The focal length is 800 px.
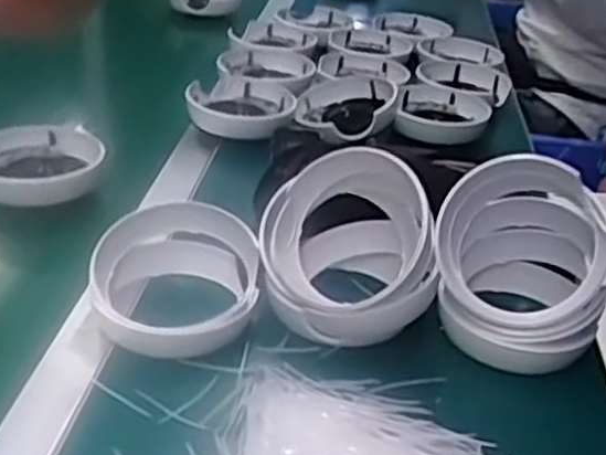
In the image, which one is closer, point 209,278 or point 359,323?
point 359,323

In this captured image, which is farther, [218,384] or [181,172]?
[181,172]

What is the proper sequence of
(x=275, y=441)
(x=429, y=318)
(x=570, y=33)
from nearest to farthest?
(x=275, y=441) → (x=429, y=318) → (x=570, y=33)

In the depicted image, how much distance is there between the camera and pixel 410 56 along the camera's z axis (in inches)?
40.63

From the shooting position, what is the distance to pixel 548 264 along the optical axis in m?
0.627

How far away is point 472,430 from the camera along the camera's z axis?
510 mm

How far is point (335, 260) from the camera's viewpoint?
655 millimetres

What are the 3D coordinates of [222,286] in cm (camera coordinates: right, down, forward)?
(-6.2, 4.6, 62.0)

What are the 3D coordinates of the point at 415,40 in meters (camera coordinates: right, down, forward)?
(0.154, -0.257, 1.093)

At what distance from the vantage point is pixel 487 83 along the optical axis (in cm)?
102.0

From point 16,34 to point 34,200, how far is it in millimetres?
827

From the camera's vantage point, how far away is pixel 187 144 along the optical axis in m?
0.853

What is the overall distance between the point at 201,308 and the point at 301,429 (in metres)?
0.172

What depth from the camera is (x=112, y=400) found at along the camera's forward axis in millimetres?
507

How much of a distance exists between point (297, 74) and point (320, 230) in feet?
1.239

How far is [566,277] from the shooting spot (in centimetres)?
62.0

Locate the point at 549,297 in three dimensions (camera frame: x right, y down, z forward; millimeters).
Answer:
(197, 56, 634)

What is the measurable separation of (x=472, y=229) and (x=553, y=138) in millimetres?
792

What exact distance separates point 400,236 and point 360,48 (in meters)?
0.509

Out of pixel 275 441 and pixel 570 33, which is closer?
pixel 275 441

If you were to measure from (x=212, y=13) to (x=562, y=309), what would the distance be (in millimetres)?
879

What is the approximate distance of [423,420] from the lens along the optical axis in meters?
0.511

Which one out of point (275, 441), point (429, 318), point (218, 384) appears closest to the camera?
point (275, 441)
